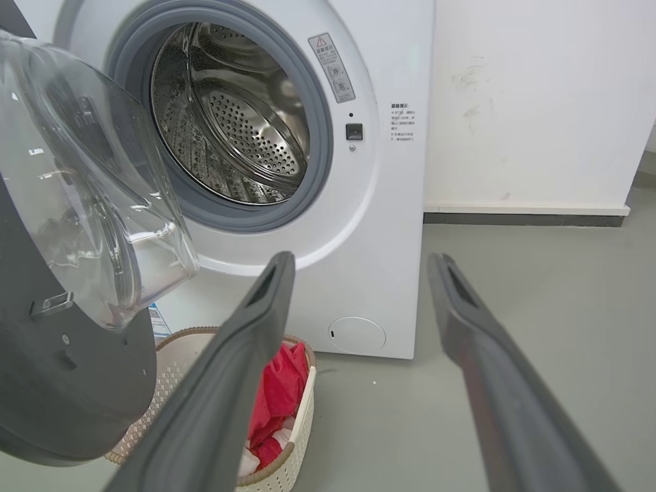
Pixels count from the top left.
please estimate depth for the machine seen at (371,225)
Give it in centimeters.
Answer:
50.7 centimeters.
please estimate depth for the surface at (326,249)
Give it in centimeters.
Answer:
55.8 centimeters.
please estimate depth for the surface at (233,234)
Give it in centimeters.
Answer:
59.7 centimeters.
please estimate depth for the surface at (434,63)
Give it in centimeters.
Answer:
87.2 centimeters.
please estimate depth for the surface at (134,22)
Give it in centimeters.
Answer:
43.9 centimeters.
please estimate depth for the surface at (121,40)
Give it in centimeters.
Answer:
45.7 centimeters.
